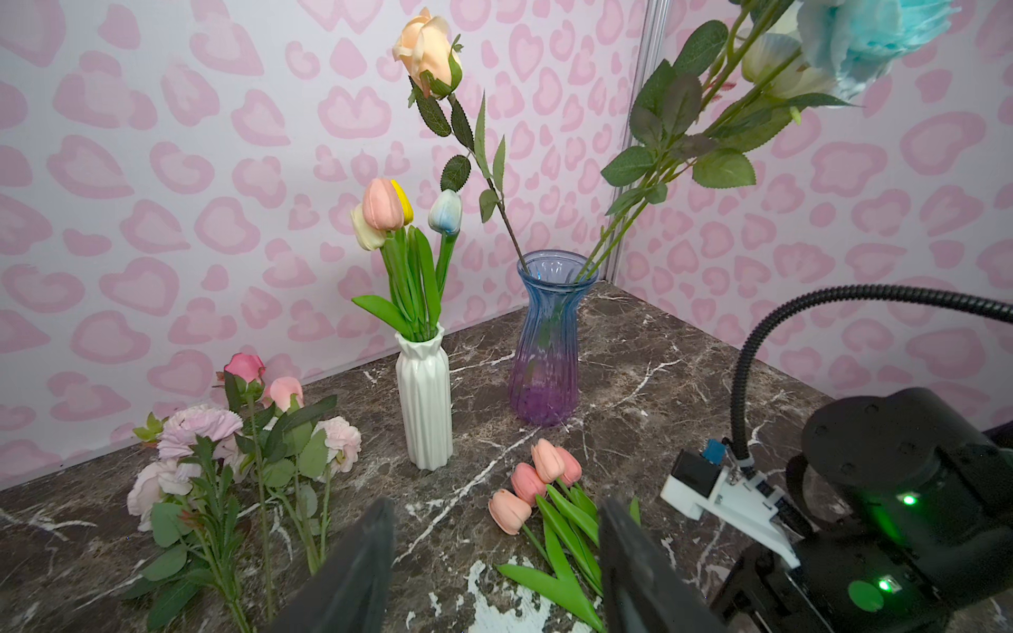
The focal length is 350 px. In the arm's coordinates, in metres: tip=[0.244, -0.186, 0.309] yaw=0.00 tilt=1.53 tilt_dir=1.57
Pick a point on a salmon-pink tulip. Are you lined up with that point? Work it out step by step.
Salmon-pink tulip: pixel (550, 467)
Spot straight below the gripper: below the picture
Gap right in the picture ≈ 0.069 m
Gap up in the picture ≈ 0.216 m
Picture right, in the arm's axes = (cos(yaw), sin(yaw)) = (cos(0.00), sin(0.00)) = (1.000, 0.000)
Picture up, in the arm's axes = (-sin(yaw), cos(yaw)) = (0.000, 1.000)
Move = gap right × picture right + gap up × picture up = 0.069 × (1.000, 0.000) + 0.216 × (0.000, 1.000) = (0.069, 0.216) m
Goal = tip + move = (0.244, -0.186) + (0.069, 0.216) = (0.313, 0.030) m
Length of the move = √(0.069² + 0.216²) = 0.227 m
Lined up (within 0.02 m)? 0.227 ≥ 0.02, so no
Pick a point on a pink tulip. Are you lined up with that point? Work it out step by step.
Pink tulip: pixel (508, 510)
Spot straight below the gripper: below the picture
Gap right in the picture ≈ 0.021 m
Gap up in the picture ≈ 0.179 m
Picture right, in the arm's axes = (cos(yaw), sin(yaw)) = (cos(0.00), sin(0.00)) = (1.000, 0.000)
Picture up, in the arm's axes = (-sin(yaw), cos(yaw)) = (0.000, 1.000)
Move = gap right × picture right + gap up × picture up = 0.021 × (1.000, 0.000) + 0.179 × (0.000, 1.000) = (0.021, 0.179) m
Goal = tip + move = (0.244, -0.186) + (0.021, 0.179) = (0.265, -0.007) m
Length of the move = √(0.021² + 0.179²) = 0.180 m
Lined up (within 0.02 m)? 0.180 ≥ 0.02, so no
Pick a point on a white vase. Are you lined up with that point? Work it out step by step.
White vase: pixel (423, 367)
Spot straight below the gripper: below the picture
Gap right in the picture ≈ -0.073 m
Gap up in the picture ≈ 0.249 m
Picture right, in the arm's axes = (cos(yaw), sin(yaw)) = (cos(0.00), sin(0.00)) = (1.000, 0.000)
Picture up, in the arm's axes = (-sin(yaw), cos(yaw)) = (0.000, 1.000)
Move = gap right × picture right + gap up × picture up = -0.073 × (1.000, 0.000) + 0.249 × (0.000, 1.000) = (-0.073, 0.249) m
Goal = tip + move = (0.244, -0.186) + (-0.073, 0.249) = (0.171, 0.063) m
Length of the move = √((-0.073)² + 0.249²) = 0.259 m
Lined up (within 0.02 m)? 0.259 ≥ 0.02, so no
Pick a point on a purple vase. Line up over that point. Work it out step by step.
Purple vase: pixel (543, 376)
Spot straight below the gripper: below the picture
Gap right in the picture ≈ 0.071 m
Gap up in the picture ≈ 0.322 m
Picture right, in the arm's axes = (cos(yaw), sin(yaw)) = (cos(0.00), sin(0.00)) = (1.000, 0.000)
Picture up, in the arm's axes = (-sin(yaw), cos(yaw)) = (0.000, 1.000)
Move = gap right × picture right + gap up × picture up = 0.071 × (1.000, 0.000) + 0.322 × (0.000, 1.000) = (0.071, 0.322) m
Goal = tip + move = (0.244, -0.186) + (0.071, 0.322) = (0.315, 0.136) m
Length of the move = √(0.071² + 0.322²) = 0.330 m
Already lined up (within 0.02 m)? 0.330 ≥ 0.02, so no
